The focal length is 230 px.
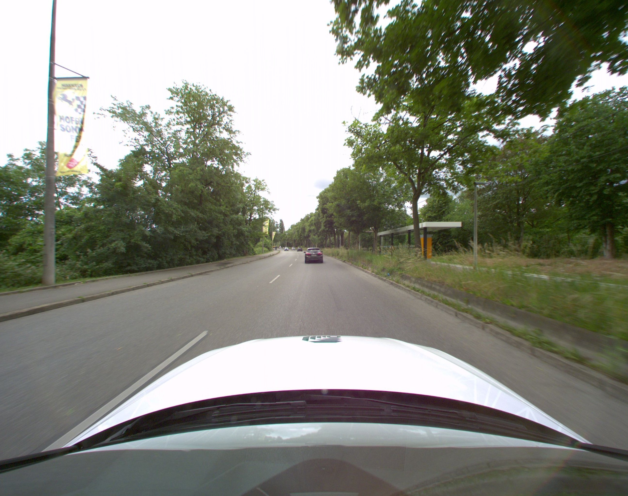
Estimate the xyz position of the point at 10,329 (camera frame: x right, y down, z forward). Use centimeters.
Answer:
(-610, 162, 465)

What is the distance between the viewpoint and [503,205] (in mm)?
24318

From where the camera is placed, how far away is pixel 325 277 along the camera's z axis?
38.3 ft

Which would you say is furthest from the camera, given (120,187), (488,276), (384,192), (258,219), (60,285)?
(258,219)

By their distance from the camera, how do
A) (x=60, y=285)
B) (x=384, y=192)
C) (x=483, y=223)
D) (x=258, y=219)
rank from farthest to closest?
(x=258, y=219), (x=483, y=223), (x=384, y=192), (x=60, y=285)

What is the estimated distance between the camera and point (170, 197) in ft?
50.5

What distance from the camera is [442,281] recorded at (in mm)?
7098

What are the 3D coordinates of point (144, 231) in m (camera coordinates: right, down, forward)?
(-9.27, -0.80, 12.48)

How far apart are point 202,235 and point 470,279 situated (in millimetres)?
17533

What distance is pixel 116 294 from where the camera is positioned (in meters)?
8.20

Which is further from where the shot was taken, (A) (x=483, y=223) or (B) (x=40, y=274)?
(A) (x=483, y=223)

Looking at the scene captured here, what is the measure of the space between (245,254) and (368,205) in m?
27.3

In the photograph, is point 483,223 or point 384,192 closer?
point 384,192

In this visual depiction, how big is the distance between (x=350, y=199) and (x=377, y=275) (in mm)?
8579

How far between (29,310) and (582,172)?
88.7 ft

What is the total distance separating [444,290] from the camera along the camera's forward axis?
6376 millimetres

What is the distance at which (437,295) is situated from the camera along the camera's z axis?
620cm

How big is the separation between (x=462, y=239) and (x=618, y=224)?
71.5ft

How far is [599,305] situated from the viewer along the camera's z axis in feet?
10.1

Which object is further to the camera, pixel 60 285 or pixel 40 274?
pixel 40 274

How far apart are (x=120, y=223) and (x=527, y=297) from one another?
17.1 metres

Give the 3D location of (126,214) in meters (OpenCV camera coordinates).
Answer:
(-10.61, -1.72, 12.98)

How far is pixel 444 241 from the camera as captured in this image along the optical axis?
115ft
